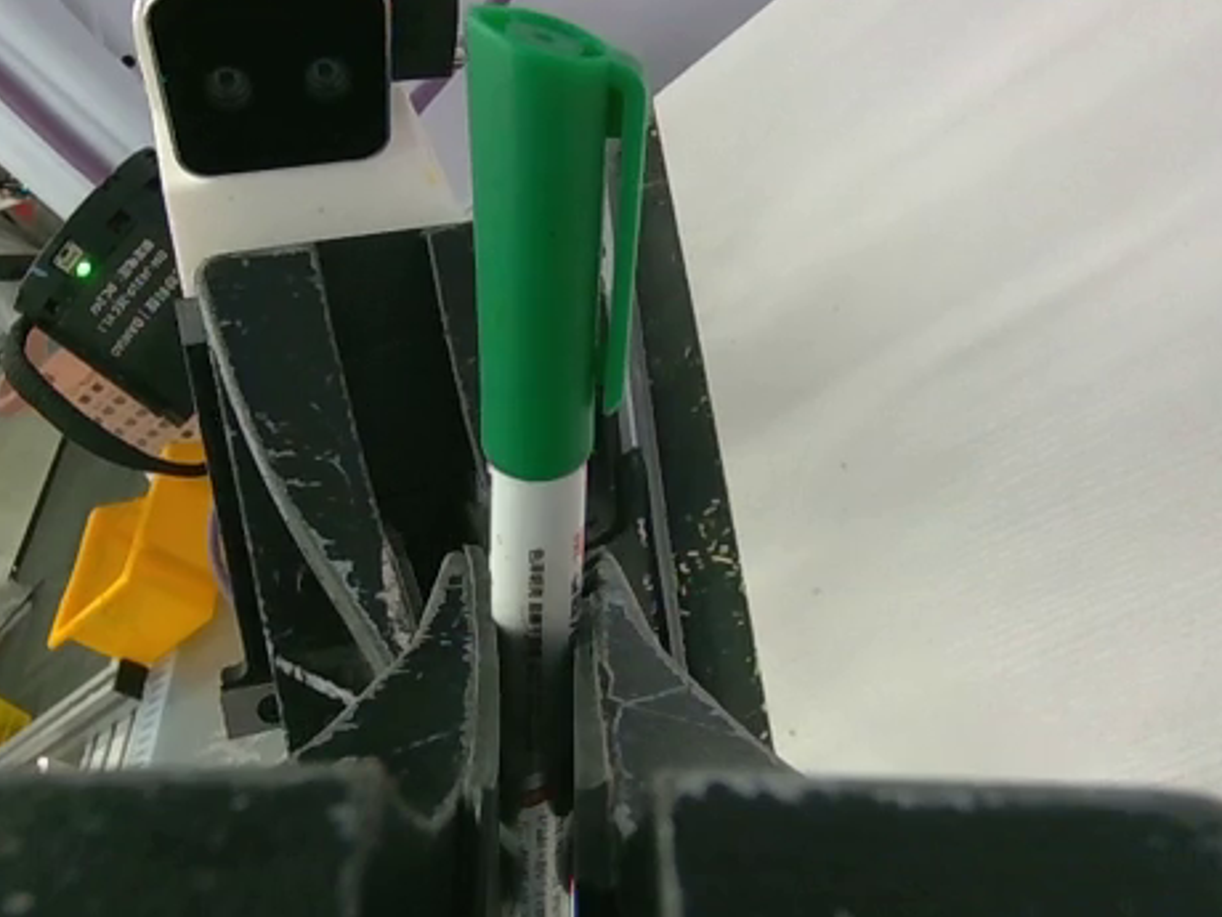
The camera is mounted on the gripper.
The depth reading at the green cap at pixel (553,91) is 7.8 cm.
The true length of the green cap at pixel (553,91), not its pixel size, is 4.1 cm.
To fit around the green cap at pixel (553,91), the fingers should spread 1.4 cm.
